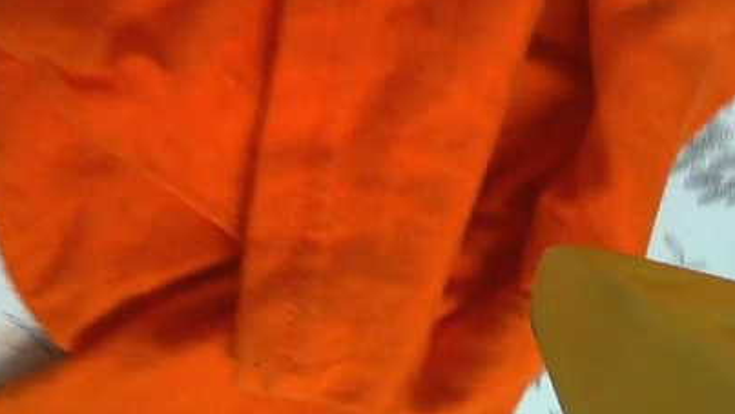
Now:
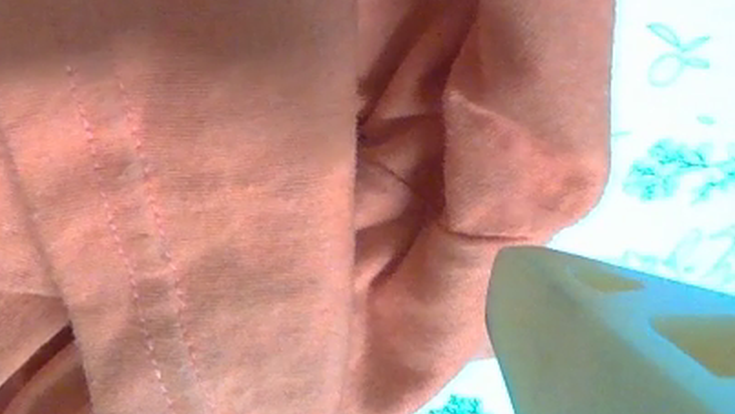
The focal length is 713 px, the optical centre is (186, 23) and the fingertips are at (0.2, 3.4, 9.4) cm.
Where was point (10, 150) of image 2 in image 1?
[264, 114]
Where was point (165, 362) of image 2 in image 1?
[301, 299]
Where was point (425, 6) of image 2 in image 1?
[528, 150]
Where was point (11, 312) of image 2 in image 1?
[199, 230]
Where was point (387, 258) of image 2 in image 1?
[457, 303]
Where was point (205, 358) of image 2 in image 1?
[328, 307]
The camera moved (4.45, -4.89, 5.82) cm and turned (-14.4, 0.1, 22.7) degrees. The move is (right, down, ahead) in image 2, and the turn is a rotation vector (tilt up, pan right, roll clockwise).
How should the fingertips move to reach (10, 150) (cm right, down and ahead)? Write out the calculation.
Same point in image 1: (264, 114)
Lens distortion: small
Without the rotation = (264, 114) rotated by (14.4, -0.1, -22.7) degrees = (257, -99)
Shift in y = -99 − 150 = -249 px
Pixels from centre = -99 − 23 = -122 px
Depth = (focal length × move down − pixels from centre × move ahead) / shift = (713 × (-4.89) − (-122) × 5.82) / (-249) = (-3486.57 − (-710.04)) / (-249) = -2776.53 / (-249) = 11.2 cm
Right of the camera = (x − centre x) × depth / focal length = (10 − 186) × 11.2 / 713 = -2.8 cm
Down from the camera = (y − centre y) × depth / focal length = (150 − 23) × 11.2 / 713 = 2.0 cm
From the fingertips = (right, down, depth) − fingertips = (-2.8, 2.0, 11.2) − (0.2, 3.4, 9.4) = (-3.0, -1.4, 1.8) cm
Would the fingertips close on that exact spot? no
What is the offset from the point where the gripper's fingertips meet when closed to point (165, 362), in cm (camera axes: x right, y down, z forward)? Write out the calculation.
Same point in image 1: (301, 299)
Lens distortion: small
Without the rotation = (301, 299) rotated by (14.4, -0.1, -22.7) degrees = (352, 51)
Shift in y = 51 − 362 = -311 px
Pixels from centre = 51 − 23 = 28 px
Depth = (focal length × move down − pixels from centre × move ahead) / shift = (713 × (-4.89) − 28 × 5.82) / (-311) = (-3486.57 − 162.96) / (-311) = -3649.53 / (-311) = 11.7 cm
Right of the camera = (x − centre x) × depth / focal length = (165 − 186) × 11.7 / 713 = -0.3 cm
Down from the camera = (y − centre y) × depth / focal length = (362 − 23) × 11.7 / 713 = 5.6 cm
From the fingertips = (right, down, depth) − fingertips = (-0.3, 5.6, 11.7) − (0.2, 3.4, 9.4) = (-0.5, 2.2, 2.3) cm
Would the fingertips close on that exact spot? no
